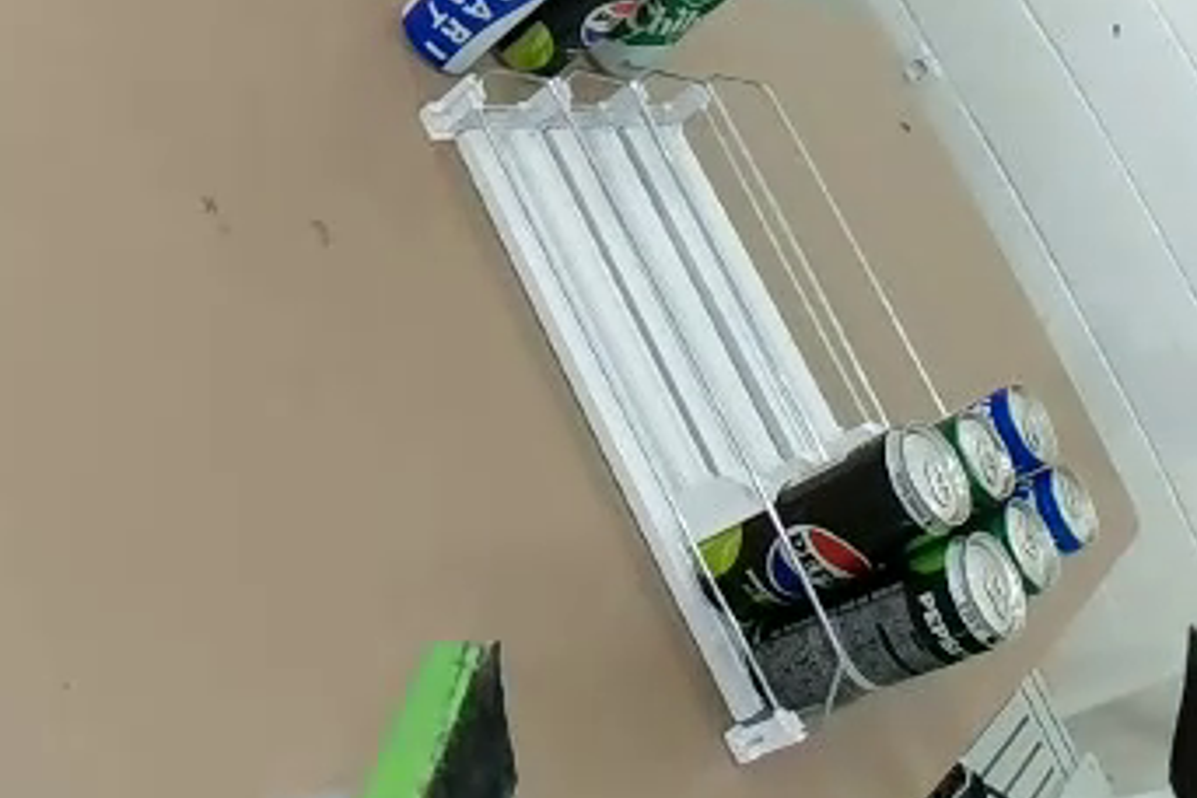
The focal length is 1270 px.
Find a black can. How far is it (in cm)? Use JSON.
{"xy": [894, 491], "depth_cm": 55.5}
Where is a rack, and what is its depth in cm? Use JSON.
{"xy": [708, 407], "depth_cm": 71.7}
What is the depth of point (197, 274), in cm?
50.9
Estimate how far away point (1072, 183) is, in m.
2.06
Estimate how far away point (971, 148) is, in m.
2.16
